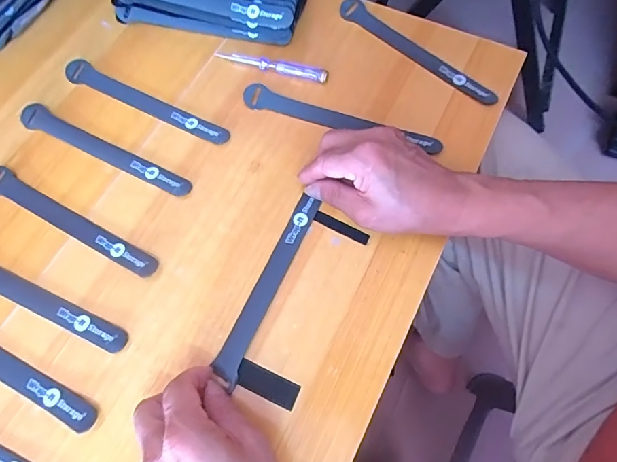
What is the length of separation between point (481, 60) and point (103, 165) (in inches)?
15.96

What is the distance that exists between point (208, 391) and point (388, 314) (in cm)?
15.0

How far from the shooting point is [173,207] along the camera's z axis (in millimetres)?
378

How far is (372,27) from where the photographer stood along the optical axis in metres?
0.450

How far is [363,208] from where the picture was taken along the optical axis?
1.084 feet

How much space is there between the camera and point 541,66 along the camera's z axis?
2.767ft

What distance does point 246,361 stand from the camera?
32.7 cm

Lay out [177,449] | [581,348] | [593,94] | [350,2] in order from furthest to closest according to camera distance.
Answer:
[593,94]
[350,2]
[581,348]
[177,449]

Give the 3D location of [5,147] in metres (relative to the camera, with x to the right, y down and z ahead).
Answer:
(-0.302, -0.083, 0.412)

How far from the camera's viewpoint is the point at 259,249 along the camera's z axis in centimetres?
36.0

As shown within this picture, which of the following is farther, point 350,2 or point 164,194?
point 350,2

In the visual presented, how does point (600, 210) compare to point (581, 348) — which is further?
point (581, 348)

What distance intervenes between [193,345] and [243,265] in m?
0.075

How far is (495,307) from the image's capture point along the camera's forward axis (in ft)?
1.497

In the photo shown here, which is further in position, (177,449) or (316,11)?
(316,11)

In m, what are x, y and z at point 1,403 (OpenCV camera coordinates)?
(-0.238, 0.134, 0.321)

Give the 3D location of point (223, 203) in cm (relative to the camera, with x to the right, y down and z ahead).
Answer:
(-7.8, -2.5, 37.8)

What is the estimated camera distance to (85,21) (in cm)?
46.5

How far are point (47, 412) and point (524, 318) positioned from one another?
43.7 centimetres

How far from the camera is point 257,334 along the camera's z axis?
33.5 centimetres

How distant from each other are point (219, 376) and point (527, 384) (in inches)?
12.26

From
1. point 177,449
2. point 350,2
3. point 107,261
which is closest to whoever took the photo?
point 177,449

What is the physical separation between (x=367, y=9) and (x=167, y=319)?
0.384 m
